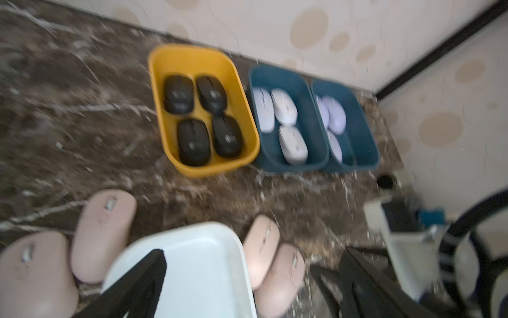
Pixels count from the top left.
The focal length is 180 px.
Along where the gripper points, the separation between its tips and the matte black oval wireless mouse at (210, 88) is 0.335 m.
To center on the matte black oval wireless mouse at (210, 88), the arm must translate left.
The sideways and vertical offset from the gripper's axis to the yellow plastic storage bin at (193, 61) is 0.123 m to the left and 0.091 m up.
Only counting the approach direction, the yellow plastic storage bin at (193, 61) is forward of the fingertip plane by 0.361 m.
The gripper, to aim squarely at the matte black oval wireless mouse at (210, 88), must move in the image up.
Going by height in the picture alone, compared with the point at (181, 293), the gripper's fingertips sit higher.
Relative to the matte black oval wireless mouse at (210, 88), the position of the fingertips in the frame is lower.
